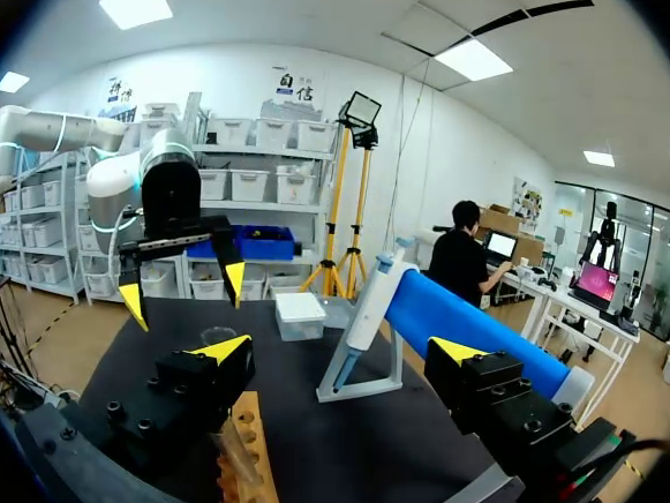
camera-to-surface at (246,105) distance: 1.91 meters
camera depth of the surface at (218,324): 0.55 meters
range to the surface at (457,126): 2.60 meters
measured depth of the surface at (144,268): 1.68 meters
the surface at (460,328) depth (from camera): 0.18 meters
